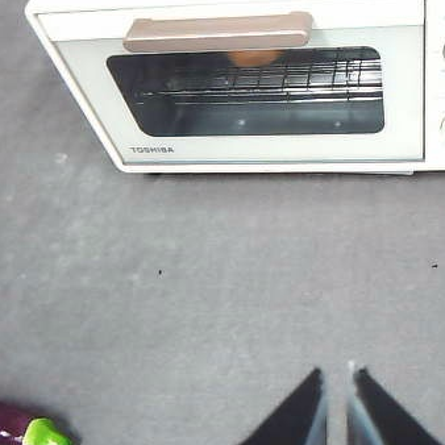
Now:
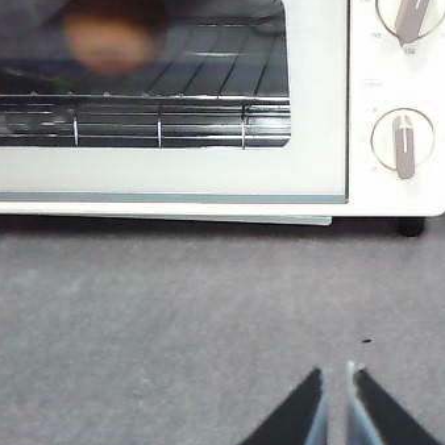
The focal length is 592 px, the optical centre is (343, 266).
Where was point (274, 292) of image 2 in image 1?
[375, 227]
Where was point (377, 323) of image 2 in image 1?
[441, 252]
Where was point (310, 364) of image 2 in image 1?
[399, 283]
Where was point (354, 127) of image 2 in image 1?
[429, 121]
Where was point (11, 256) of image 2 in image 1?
[206, 198]
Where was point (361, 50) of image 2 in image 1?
[434, 79]
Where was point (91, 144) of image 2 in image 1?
[250, 133]
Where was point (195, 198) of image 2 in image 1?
[320, 161]
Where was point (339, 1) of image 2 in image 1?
[418, 52]
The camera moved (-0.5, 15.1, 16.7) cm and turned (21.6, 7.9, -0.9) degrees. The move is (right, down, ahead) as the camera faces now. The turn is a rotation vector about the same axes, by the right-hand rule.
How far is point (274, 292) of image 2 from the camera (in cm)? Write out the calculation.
Match in image 1: (375, 227)
Lens distortion: small
Without the rotation = (375, 227) rotated by (-21.6, -7.9, 0.9) degrees = (291, 457)
Shift in y = 457 - 292 = 165 px
Pixels from centre = 457 - 266 = 191 px
Depth = (focal length * move down - pixels from centre * move ahead) / shift = (592 * 15.1 - 191 * 16.7) / 165 = (8939.2 - 3189.7) / 165 = 5749.5 / 165 = 34.8 cm
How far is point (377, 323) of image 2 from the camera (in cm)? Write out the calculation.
Match in image 1: (441, 252)
Lens distortion: small
Without the rotation = (441, 252) rotated by (-21.6, -7.9, 0.9) degrees = (360, 484)
Shift in y = 484 - 323 = 161 px
Pixels from centre = 484 - 266 = 218 px
Depth = (focal length * move down - pixels from centre * move ahead) / shift = (592 * 15.1 - 218 * 16.7) / 161 = (8939.2 - 3640.6) / 161 = 5298.6 / 161 = 32.9 cm
